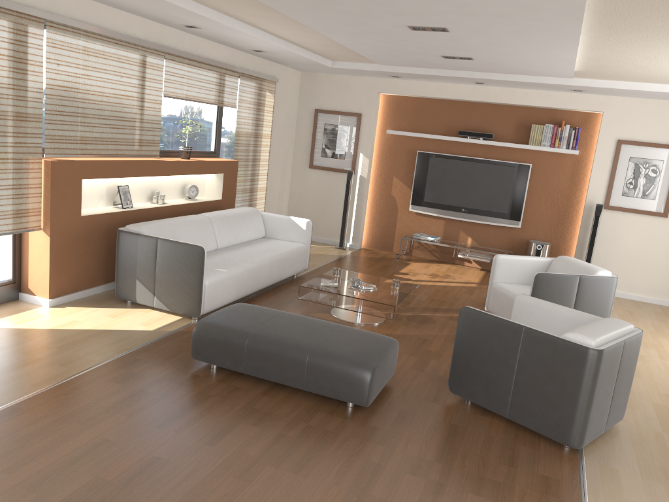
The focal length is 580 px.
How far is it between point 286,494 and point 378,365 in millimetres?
1090

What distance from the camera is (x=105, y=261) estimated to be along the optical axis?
17.5 feet

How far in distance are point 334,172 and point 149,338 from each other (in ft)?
16.2

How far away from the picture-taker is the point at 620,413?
146 inches

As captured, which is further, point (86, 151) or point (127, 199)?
point (127, 199)

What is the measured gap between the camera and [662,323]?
256 inches

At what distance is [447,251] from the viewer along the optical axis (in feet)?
27.6

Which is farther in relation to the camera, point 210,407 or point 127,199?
point 127,199

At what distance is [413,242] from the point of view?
28.5 ft

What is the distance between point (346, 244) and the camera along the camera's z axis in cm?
879

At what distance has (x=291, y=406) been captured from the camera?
11.7 ft

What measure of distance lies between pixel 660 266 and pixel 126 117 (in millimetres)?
6527

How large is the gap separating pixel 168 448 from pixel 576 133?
259 inches

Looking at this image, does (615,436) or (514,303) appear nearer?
(615,436)

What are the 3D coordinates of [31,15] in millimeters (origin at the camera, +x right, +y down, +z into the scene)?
(-2233, -1737, 4273)

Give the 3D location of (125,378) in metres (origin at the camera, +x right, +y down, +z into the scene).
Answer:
(-1.33, 0.81, 3.68)

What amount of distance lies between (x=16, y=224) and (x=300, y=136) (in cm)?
502

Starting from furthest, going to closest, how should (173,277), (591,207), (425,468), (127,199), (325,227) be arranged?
(325,227), (591,207), (127,199), (173,277), (425,468)

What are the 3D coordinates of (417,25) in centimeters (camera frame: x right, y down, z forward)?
(62, -167, 431)

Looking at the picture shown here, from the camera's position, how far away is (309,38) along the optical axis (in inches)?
236

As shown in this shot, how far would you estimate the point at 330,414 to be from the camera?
3.51 meters

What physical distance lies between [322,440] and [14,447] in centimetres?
154

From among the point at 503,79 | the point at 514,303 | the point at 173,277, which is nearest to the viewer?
the point at 514,303
